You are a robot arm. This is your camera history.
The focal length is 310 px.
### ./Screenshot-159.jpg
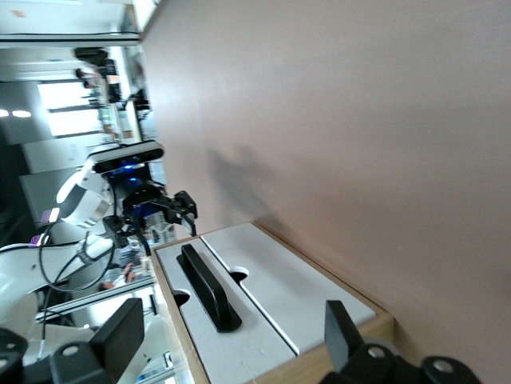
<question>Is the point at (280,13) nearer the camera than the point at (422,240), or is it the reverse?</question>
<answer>the point at (422,240)</answer>
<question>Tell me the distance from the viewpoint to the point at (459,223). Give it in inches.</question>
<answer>9.4 inches</answer>
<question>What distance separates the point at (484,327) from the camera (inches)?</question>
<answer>9.4 inches</answer>
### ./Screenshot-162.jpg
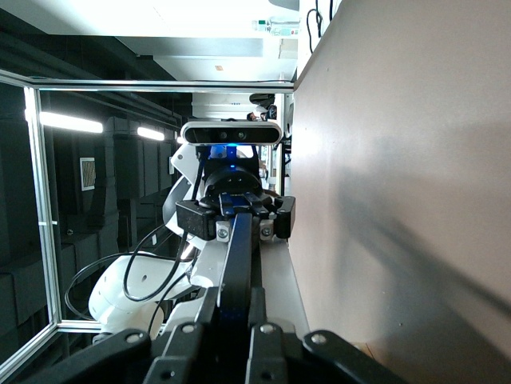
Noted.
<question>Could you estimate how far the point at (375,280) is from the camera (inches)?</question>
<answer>15.0 inches</answer>
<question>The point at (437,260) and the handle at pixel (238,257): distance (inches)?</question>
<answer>7.0 inches</answer>
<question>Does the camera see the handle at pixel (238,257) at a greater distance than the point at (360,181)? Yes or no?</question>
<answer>no</answer>
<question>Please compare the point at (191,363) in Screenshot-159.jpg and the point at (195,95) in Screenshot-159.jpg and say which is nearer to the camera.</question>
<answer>the point at (191,363) in Screenshot-159.jpg</answer>
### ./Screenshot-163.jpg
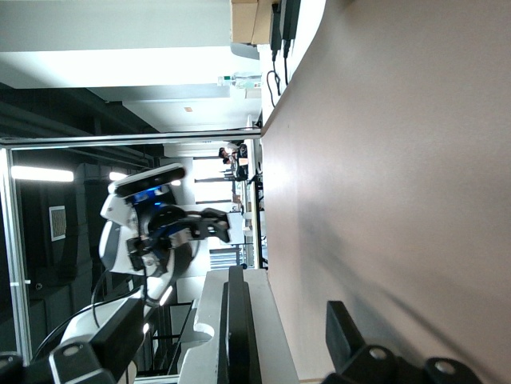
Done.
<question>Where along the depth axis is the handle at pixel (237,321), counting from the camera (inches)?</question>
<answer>8.6 inches</answer>
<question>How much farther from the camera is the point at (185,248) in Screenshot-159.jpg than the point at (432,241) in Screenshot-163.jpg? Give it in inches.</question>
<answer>8.8 inches</answer>
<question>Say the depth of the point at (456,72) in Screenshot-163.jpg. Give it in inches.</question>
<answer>7.4 inches</answer>
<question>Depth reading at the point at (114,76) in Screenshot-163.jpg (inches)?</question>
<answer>122.9 inches</answer>
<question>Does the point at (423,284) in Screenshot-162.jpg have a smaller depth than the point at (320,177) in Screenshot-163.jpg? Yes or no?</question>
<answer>yes</answer>
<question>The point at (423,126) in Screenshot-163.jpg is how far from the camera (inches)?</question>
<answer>8.8 inches</answer>
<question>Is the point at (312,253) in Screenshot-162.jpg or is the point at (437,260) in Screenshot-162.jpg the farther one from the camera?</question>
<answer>the point at (312,253) in Screenshot-162.jpg</answer>
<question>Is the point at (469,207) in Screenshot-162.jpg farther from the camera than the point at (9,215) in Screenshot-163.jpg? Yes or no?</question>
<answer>no</answer>
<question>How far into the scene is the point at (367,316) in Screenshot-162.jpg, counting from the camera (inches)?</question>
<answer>15.9 inches</answer>
